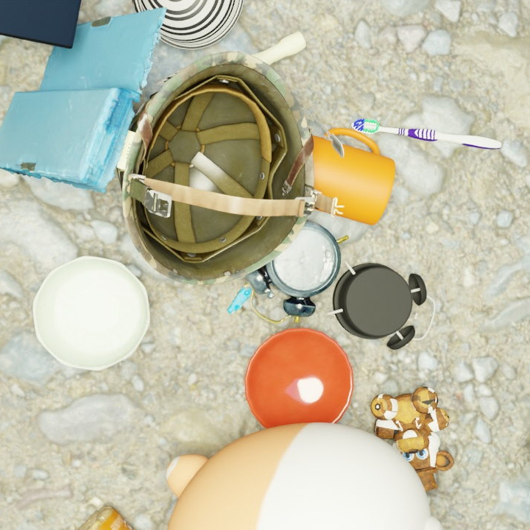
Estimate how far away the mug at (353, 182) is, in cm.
75.8
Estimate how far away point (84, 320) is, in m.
0.684
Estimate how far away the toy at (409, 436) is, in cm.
76.5
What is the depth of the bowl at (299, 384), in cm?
75.9
